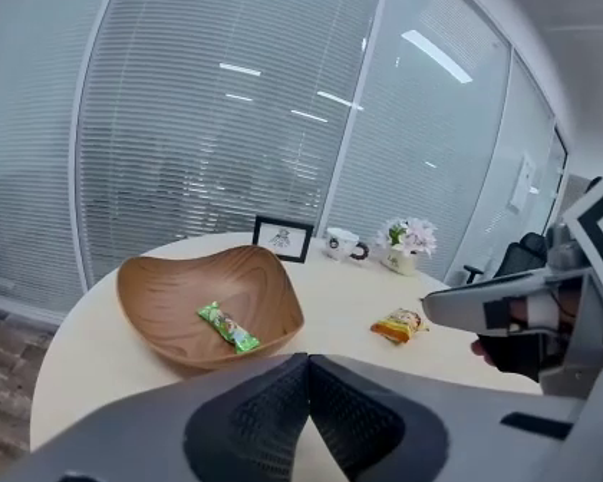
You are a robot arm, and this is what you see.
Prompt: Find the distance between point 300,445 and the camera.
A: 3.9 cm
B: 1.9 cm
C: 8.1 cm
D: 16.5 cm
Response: D

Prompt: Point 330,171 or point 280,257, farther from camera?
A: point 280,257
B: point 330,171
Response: B

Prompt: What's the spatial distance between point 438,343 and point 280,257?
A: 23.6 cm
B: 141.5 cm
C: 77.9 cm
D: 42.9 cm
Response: D

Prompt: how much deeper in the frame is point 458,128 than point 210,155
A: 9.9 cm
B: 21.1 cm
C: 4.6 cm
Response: B

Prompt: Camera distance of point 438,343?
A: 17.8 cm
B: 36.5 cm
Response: B

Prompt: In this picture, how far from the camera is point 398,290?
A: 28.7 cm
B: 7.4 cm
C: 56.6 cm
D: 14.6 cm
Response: C

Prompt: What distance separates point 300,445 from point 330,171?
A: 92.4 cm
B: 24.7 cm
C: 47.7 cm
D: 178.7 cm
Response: A

